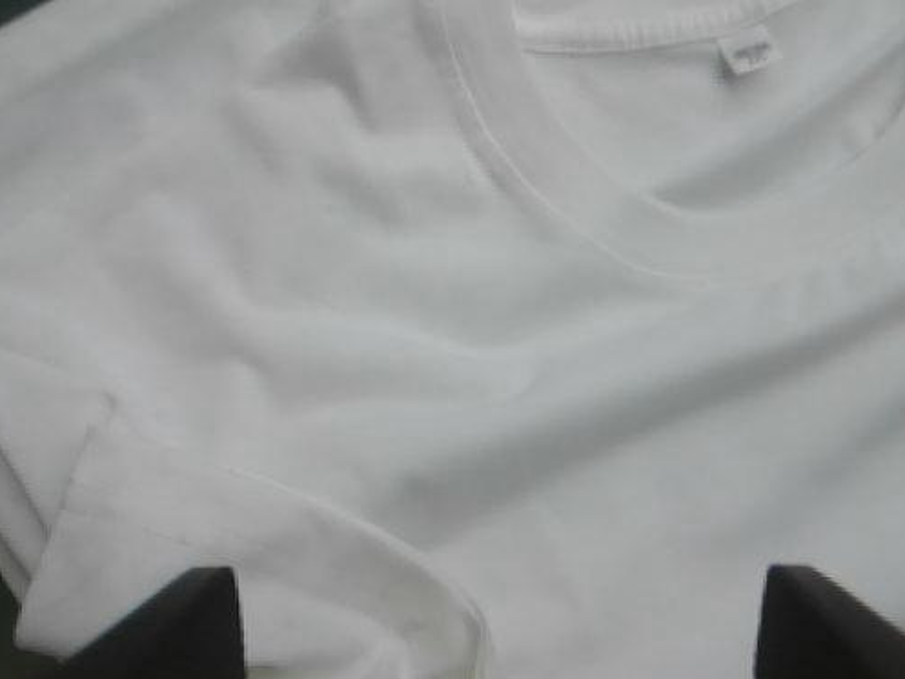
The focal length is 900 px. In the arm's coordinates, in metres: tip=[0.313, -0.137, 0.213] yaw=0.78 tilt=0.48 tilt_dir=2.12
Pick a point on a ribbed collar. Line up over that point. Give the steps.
Ribbed collar: pixel (652, 246)
Spot straight below the gripper: (451, 558)
Gap right in the image ~ 0.061 m
Gap up in the image ~ 0.087 m
Image right, in the arm's axes = (cos(yaw), sin(yaw)) = (cos(0.78), sin(0.78)) = (0.711, 0.703)
Image up, in the arm's axes = (-sin(yaw), cos(yaw)) = (-0.703, 0.711)
Move = gap right * image right + gap up * image up = 0.061 * (0.711, 0.703) + 0.087 * (-0.703, 0.711) = (-0.018, 0.105) m
Goal = tip + move = (0.313, -0.137) + (-0.018, 0.105) = (0.295, -0.032) m
Distance to move = sqrt((-0.018)**2 + 0.105**2) = 0.107 m
Lined up before the move (within 0.02 m)? 0.107 >= 0.02, so no
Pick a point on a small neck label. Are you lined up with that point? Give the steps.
Small neck label: pixel (747, 48)
Spot straight below the gripper: (451, 558)
Gap right in the image ~ 0.093 m
Gap up in the image ~ 0.148 m
Image right, in the arm's axes = (cos(yaw), sin(yaw)) = (cos(0.78), sin(0.78)) = (0.711, 0.703)
Image up, in the arm's axes = (-sin(yaw), cos(yaw)) = (-0.703, 0.711)
Move = gap right * image right + gap up * image up = 0.093 * (0.711, 0.703) + 0.148 * (-0.703, 0.711) = (-0.038, 0.171) m
Goal = tip + move = (0.313, -0.137) + (-0.038, 0.171) = (0.275, 0.034) m
Distance to move = sqrt((-0.038)**2 + 0.171**2) = 0.175 m
Lined up (within 0.02 m)? 0.175 >= 0.02, so no
